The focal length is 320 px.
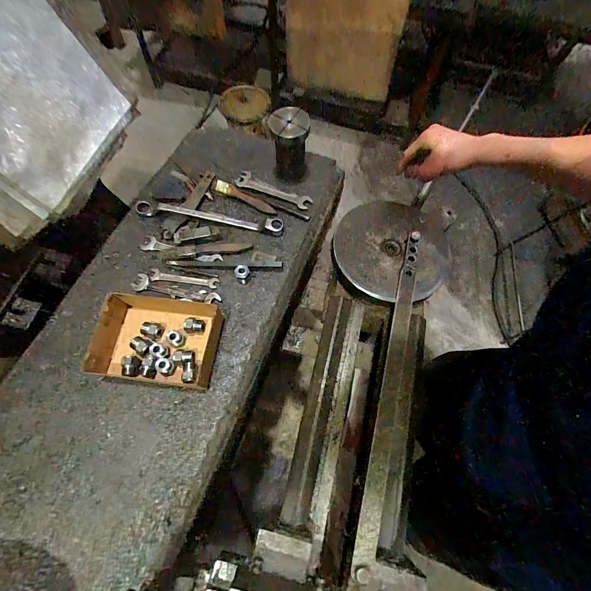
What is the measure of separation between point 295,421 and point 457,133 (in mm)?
517

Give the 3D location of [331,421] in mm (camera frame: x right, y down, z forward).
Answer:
(50, 175, 438)

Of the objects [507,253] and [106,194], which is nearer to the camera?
[106,194]

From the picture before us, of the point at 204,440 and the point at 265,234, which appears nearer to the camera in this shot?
the point at 204,440

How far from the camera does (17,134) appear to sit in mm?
386

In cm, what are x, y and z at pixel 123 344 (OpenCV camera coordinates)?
(-25.6, 7.3, 47.4)

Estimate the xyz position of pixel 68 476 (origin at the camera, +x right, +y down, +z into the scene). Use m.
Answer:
(-0.294, 0.235, 0.411)

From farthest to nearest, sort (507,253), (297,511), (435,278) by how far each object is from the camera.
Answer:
(507,253)
(435,278)
(297,511)

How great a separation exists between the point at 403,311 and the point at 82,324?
48.5 cm

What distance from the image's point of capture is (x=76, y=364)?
46.4 cm

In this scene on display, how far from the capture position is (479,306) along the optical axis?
1465mm

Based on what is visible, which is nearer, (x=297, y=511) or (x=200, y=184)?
(x=297, y=511)

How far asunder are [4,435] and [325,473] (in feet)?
1.421

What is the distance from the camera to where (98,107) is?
0.459 meters

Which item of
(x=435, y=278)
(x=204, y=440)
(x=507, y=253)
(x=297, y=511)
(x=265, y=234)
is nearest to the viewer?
(x=297, y=511)

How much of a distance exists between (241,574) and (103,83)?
651 mm

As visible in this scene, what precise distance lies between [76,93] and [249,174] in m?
0.276

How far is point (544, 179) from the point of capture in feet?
3.937

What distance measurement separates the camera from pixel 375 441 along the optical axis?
0.396 metres

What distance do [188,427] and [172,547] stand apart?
0.135 m

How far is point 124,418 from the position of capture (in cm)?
43.9

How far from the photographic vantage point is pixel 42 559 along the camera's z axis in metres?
0.381

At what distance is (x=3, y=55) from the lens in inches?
14.17
